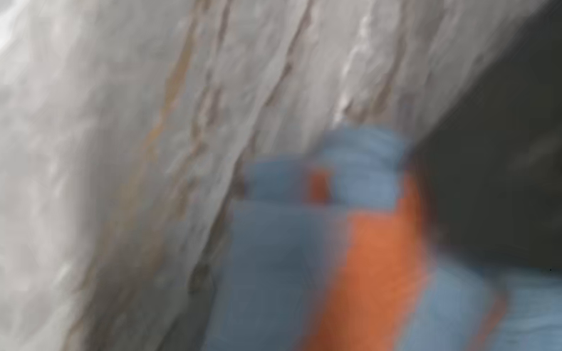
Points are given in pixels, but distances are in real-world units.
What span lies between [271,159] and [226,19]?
2.5 centimetres

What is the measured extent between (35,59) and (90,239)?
0.03 m

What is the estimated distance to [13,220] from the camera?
0.240 ft

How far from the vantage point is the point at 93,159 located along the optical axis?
7.8cm

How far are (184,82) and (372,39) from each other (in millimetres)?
42

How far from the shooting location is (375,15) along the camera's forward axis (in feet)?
0.34

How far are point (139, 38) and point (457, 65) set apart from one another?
73mm

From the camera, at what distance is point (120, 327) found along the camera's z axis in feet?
0.27

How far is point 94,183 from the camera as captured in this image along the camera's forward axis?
79 mm

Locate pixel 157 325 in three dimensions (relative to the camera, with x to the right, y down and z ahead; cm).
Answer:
(-2.3, 2.6, 8.6)

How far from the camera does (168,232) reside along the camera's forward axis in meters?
0.09

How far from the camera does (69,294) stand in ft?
0.26

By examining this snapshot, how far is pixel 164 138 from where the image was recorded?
84 millimetres

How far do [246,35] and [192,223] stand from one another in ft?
0.11

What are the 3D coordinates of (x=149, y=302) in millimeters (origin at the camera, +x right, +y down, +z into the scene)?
(-24, 22, 85)

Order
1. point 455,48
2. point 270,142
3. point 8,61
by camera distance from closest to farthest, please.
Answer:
point 8,61 → point 270,142 → point 455,48

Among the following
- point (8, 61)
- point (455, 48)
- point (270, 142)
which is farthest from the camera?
point (455, 48)

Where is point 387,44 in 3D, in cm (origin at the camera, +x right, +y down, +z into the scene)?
(2.2, -2.5, 10.6)

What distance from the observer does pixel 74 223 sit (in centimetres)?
7.8

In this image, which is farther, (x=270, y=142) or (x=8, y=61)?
(x=270, y=142)
